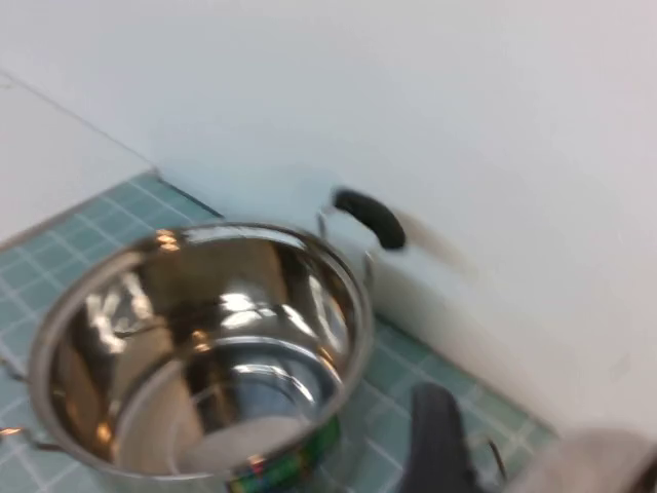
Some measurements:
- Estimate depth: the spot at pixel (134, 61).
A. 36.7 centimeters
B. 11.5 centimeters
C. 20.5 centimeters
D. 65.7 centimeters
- D
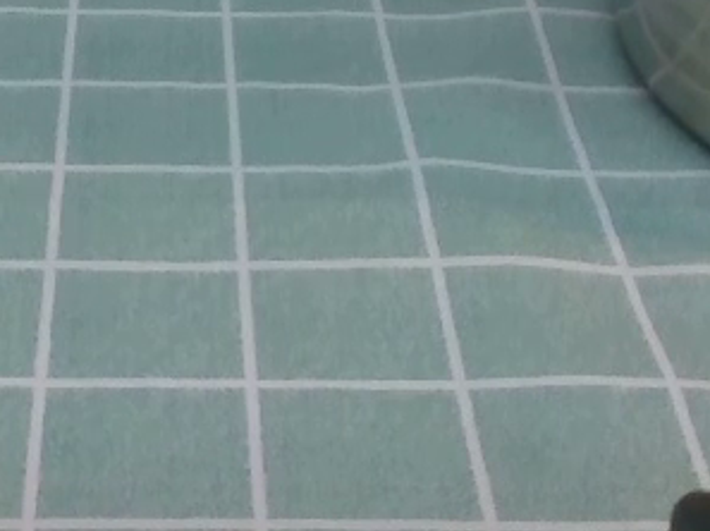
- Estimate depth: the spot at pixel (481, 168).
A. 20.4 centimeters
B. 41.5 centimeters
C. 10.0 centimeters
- B
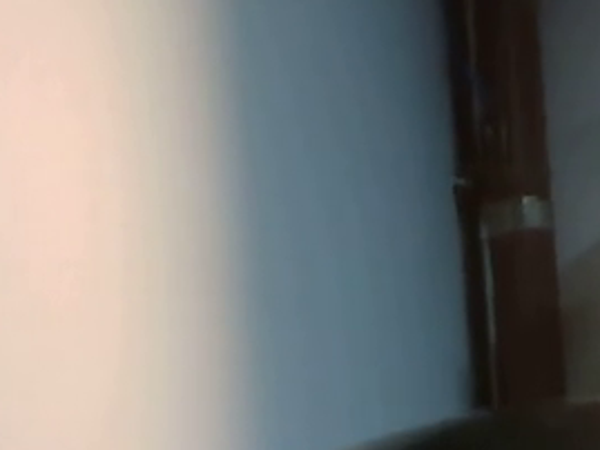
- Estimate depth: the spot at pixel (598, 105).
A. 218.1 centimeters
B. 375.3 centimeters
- A
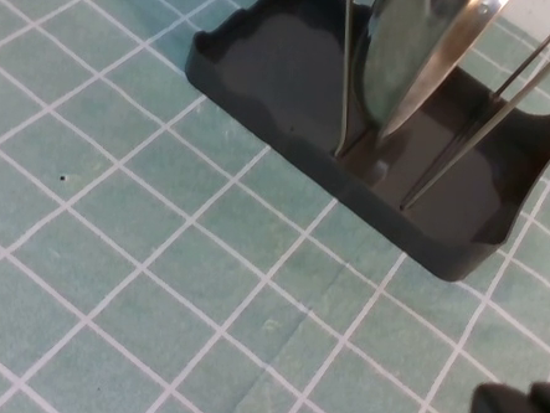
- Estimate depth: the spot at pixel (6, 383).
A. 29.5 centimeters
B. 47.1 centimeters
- A
